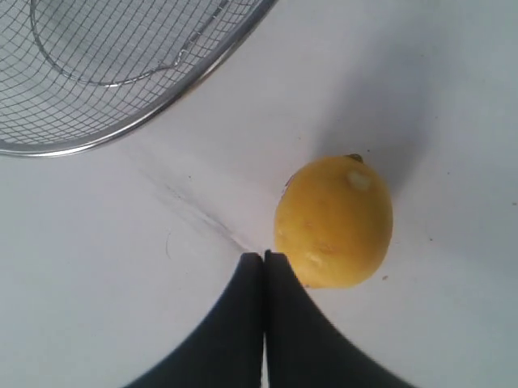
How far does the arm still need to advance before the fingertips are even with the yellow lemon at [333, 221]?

6 centimetres.

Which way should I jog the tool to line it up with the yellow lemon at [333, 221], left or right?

Right, no doubt.

